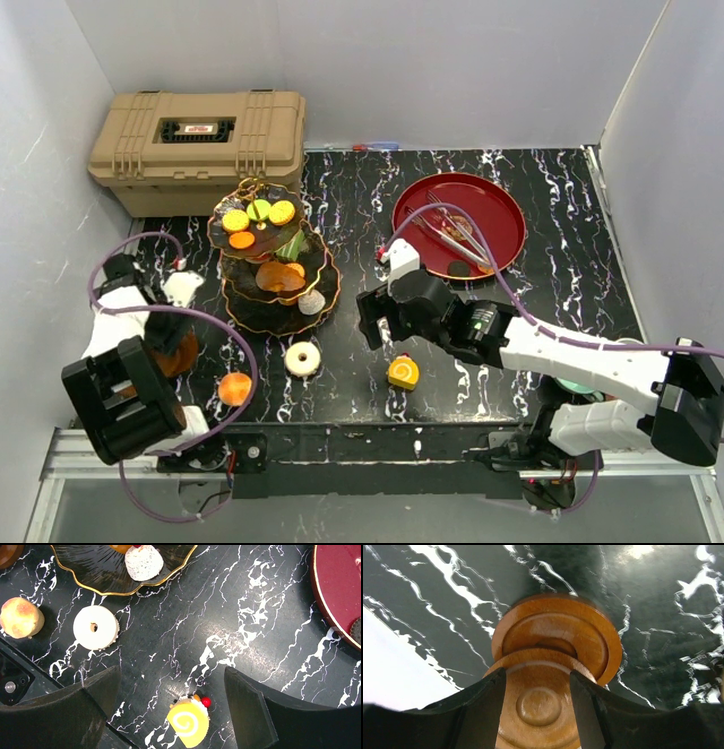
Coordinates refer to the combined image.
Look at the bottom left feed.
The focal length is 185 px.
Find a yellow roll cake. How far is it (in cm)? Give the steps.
Location: (188, 723)
Edges: (174, 731), (207, 710)
Apparent size = √((207 − 174)² + (731 − 710)²) = 39 px
Actual size ≈ 5.2 cm
Distance from the camera = focal length × actual size / apparent size = 185 × 5.2 / 39 = 24.7 cm
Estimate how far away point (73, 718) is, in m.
0.08
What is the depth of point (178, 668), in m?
0.29
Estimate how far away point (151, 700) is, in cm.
29.2
